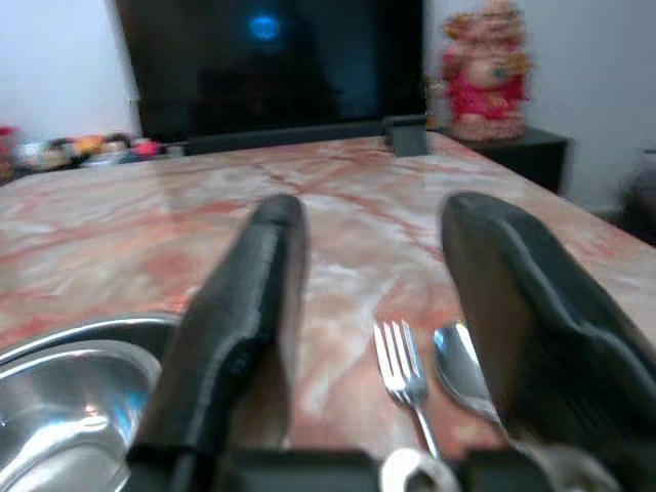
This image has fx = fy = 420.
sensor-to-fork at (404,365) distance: 23.8 centimeters.
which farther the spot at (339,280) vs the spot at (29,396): The spot at (339,280).
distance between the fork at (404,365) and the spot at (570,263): 18.5 centimeters.
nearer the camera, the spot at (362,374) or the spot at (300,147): The spot at (362,374).
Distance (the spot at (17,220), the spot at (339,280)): 49.8 centimeters.
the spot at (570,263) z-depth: 6.5 centimeters.
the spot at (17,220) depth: 56.8 centimeters.
